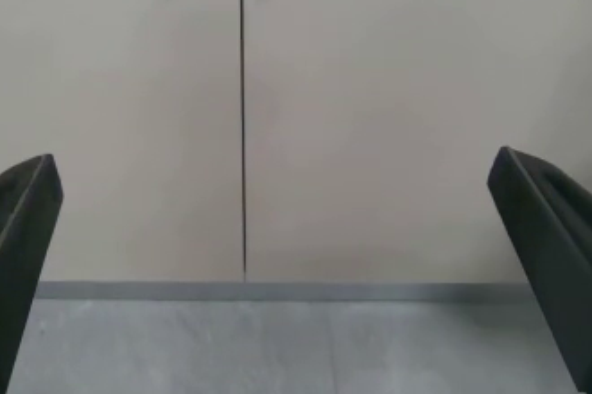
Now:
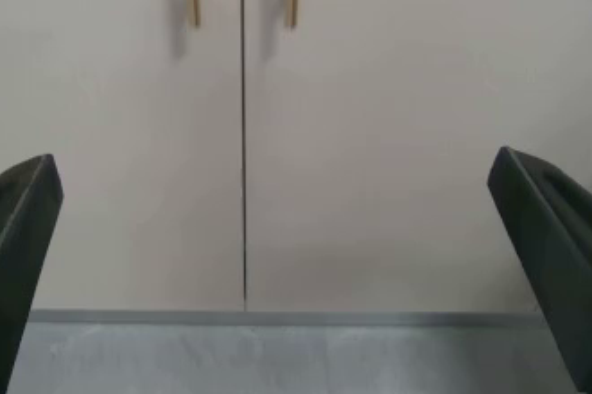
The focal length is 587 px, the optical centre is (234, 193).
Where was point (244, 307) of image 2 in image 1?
[244, 278]
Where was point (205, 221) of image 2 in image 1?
[201, 180]
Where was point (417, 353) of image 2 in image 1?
[425, 328]
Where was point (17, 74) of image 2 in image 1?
out of view
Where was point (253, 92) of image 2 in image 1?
[253, 30]
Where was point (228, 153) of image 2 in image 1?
[226, 101]
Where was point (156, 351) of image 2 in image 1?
[151, 327]
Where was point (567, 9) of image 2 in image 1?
out of view
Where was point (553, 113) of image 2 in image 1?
[577, 55]
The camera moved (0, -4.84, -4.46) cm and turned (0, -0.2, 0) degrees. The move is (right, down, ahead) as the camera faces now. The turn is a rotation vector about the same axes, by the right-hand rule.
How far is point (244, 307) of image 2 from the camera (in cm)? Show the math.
Same point in image 1: (244, 278)
Lens distortion: small
With the camera's turn undone = (244, 278) rotated by (0, 0.2, 0) degrees = (246, 278)
Shift in y = 278 − 307 = -29 px
Pixels from centre = 278 − 193 = 85 px
Depth = (focal length × move down − pixels from centre × move ahead) / shift = (587 × (-4.84) − 85 × (-4.46)) / (-29) = (-2841.08 − (-379.1)) / (-29) = -2461.98 / (-29) = 84.9 cm
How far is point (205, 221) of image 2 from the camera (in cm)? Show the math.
Same point in image 1: (201, 180)
Lens distortion: small
With the camera's turn undone = (201, 180) rotated by (0, 0.2, 0) degrees = (203, 180)
Shift in y = 180 − 221 = -41 px
Pixels from centre = 180 − 193 = -13 px
Depth = (focal length × move down − pixels from centre × move ahead) / shift = (587 × (-4.84) − (-13) × (-4.46)) / (-41) = (-2841.08 − 57.98) / (-41) = -2899.06 / (-41) = 70.7 cm
